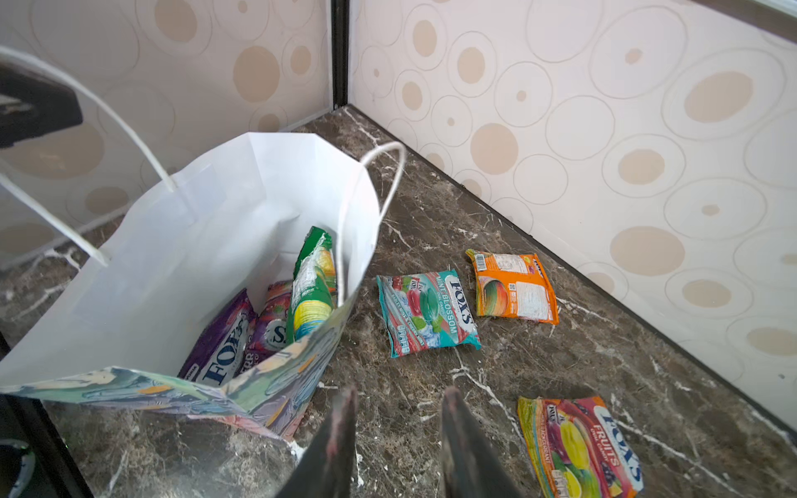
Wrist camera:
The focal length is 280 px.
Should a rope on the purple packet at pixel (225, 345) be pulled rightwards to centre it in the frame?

yes

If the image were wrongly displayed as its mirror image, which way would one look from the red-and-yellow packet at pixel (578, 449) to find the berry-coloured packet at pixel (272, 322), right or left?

right

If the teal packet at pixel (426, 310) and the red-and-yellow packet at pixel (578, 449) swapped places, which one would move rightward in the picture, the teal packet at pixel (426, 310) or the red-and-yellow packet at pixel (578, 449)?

the teal packet

